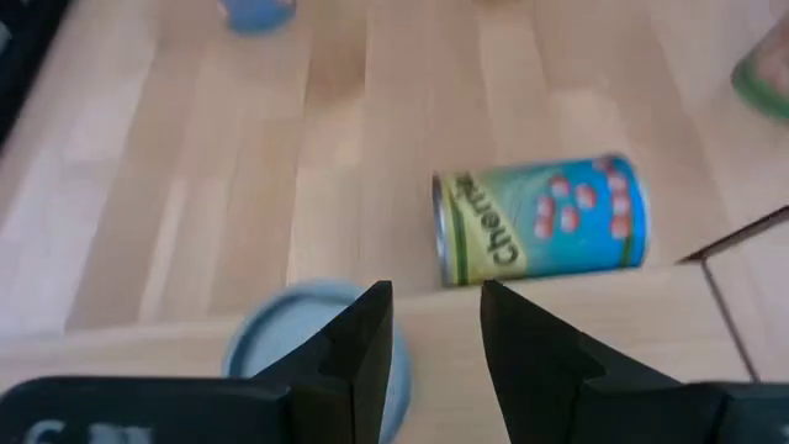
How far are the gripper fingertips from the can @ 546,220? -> 102 millimetres
